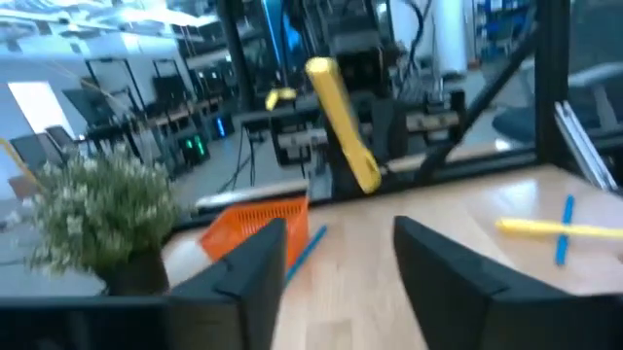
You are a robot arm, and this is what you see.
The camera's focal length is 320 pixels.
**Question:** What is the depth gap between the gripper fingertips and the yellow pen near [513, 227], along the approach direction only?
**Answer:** 25.7cm.

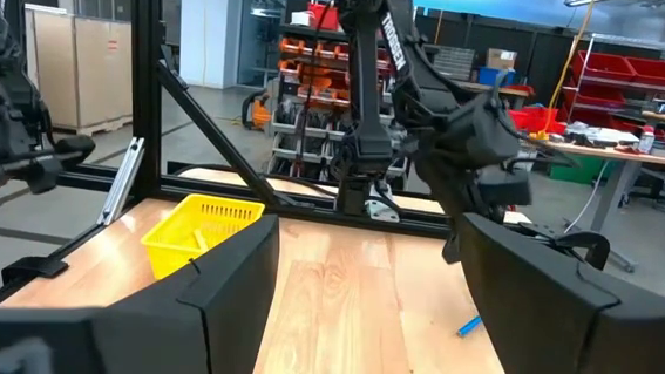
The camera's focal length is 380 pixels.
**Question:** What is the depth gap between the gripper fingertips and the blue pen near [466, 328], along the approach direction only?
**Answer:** 23.9cm.

